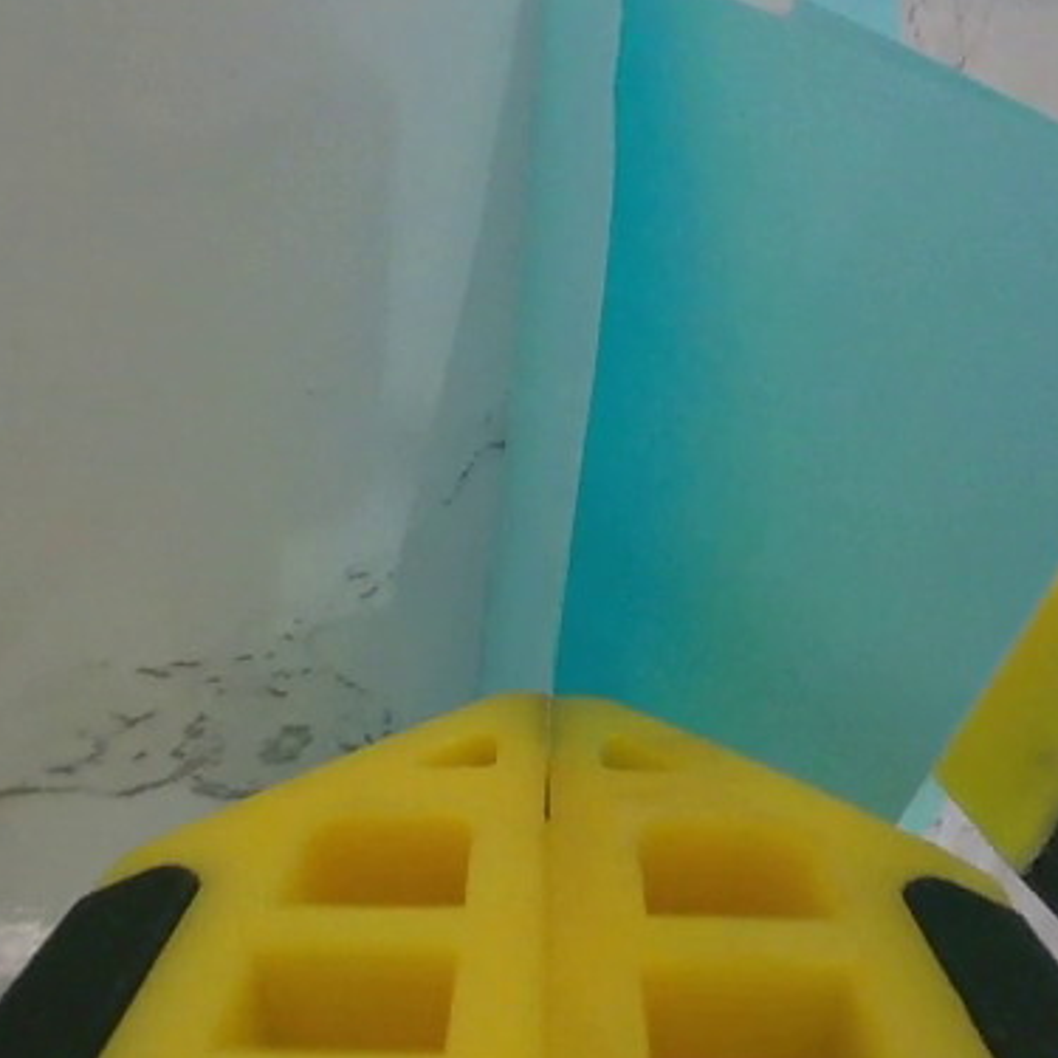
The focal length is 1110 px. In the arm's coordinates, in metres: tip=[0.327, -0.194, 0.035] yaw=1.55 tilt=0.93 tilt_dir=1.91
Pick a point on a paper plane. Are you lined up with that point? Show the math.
Paper plane: pixel (853, 393)
Going straight down, the gripper lands at: (351, 671)
Gap right in the picture ~ 0.030 m
Gap up in the picture ~ 0.029 m
Picture right, in the arm's axes = (cos(yaw), sin(yaw)) = (cos(1.55), sin(1.55)) = (0.021, 1.000)
Picture up, in the arm's axes = (-sin(yaw), cos(yaw)) = (-1.000, 0.021)
Move = gap right * picture right + gap up * picture up = 0.030 * (0.021, 1.000) + 0.029 * (-1.000, 0.021) = (-0.028, 0.031) m
Goal = tip + move = (0.327, -0.194) + (-0.028, 0.031) = (0.299, -0.163) m
Distance to move = sqrt((-0.028)**2 + 0.031**2) = 0.042 m
Lined up (within 0.02 m)? 0.042 >= 0.02, so no
